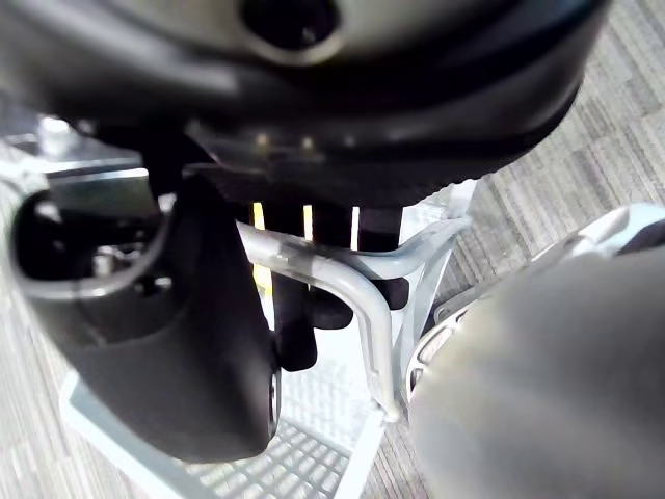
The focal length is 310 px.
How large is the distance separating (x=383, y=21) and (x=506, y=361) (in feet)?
0.560

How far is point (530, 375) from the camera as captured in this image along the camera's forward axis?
0.500ft

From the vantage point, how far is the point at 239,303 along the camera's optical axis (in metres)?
0.064

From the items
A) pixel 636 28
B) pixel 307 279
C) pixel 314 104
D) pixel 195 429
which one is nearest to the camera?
pixel 314 104

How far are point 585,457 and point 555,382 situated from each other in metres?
0.031

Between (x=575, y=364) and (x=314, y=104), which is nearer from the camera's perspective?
(x=314, y=104)

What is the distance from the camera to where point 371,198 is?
0.066 meters

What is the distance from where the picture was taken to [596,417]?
4.94 inches

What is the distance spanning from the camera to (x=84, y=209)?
0.150 feet

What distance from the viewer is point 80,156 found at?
0.044 meters

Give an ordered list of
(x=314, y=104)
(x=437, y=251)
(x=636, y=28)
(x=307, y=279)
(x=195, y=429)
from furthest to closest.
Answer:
1. (x=636, y=28)
2. (x=437, y=251)
3. (x=307, y=279)
4. (x=195, y=429)
5. (x=314, y=104)

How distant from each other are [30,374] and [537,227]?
47.03 inches

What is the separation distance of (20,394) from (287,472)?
924mm

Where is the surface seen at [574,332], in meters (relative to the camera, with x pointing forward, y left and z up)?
(0.147, -0.111, -0.037)

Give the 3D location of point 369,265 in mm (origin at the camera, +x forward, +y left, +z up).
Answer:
(97, -10, -4)

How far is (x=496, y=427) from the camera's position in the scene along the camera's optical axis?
155mm

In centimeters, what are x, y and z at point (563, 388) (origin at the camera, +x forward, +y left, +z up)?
(14.0, -10.1, -6.0)

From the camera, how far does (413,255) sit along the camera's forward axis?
102 millimetres

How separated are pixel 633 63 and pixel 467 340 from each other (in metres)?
0.648

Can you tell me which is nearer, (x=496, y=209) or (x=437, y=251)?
(x=437, y=251)

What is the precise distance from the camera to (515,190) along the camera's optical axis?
59.4 cm

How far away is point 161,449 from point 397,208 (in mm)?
88

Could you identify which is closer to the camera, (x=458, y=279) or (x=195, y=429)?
(x=195, y=429)
